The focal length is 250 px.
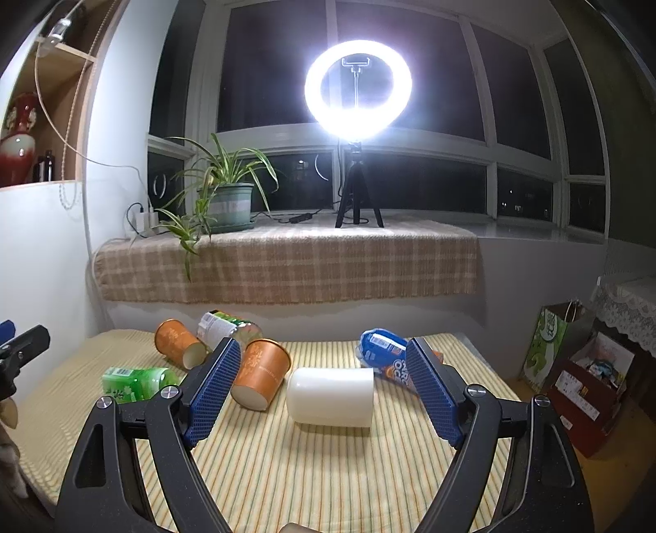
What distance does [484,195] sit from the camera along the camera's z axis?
3.911 feet

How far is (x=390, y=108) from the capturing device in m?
0.446

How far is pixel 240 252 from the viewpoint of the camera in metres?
0.461

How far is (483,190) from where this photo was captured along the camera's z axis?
118.4cm

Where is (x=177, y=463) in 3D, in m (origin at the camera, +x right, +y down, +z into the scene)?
(-0.039, 0.051, 0.044)

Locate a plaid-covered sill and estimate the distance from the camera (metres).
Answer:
(287, 263), 0.466 metres

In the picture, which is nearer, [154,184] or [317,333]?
[317,333]

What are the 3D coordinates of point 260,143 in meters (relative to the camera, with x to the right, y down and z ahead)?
(-0.300, -0.615, 1.070)

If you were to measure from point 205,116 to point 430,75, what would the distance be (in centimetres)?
124.9

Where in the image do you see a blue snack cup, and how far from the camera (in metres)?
(388,357), 0.328 metres

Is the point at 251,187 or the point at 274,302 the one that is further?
the point at 251,187

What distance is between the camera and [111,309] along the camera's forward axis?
19.44 inches

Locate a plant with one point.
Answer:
(226, 205)

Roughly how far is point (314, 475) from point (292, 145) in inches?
47.28

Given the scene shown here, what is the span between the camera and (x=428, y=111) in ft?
3.521

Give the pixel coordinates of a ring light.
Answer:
(358,84)

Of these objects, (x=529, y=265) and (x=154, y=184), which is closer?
(x=529, y=265)

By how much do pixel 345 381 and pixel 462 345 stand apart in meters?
0.283

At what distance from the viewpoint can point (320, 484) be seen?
0.612 feet

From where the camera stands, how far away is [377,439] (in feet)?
0.793

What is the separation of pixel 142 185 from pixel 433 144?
1322mm

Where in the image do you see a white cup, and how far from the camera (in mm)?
(331, 397), 245 mm
